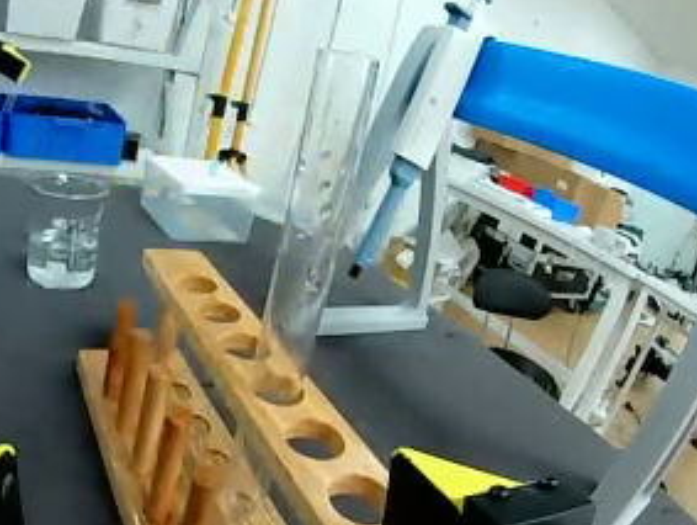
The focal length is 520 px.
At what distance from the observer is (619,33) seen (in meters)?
4.271

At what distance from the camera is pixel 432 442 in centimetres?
34.1

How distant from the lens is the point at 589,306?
398.4 cm

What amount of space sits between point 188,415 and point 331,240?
0.083m

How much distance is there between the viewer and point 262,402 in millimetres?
185

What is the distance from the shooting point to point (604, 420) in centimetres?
219.4

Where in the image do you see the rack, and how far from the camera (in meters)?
[247,513], 0.212 meters

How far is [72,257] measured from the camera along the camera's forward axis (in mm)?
362

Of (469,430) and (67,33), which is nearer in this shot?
(469,430)

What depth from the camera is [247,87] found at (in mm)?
2038

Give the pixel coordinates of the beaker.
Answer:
(67, 230)

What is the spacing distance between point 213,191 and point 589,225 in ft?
10.384

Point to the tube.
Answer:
[326, 191]

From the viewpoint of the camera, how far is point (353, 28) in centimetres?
265.9

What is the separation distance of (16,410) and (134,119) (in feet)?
7.269

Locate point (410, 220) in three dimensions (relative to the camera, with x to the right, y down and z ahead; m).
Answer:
(0.411, -0.272, 3.415)

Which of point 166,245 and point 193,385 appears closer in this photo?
point 193,385

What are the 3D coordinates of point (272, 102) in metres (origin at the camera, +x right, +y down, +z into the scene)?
(-0.363, -0.816, 2.545)

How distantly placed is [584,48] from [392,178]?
4.596 meters

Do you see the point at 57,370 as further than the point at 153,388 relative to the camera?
Yes
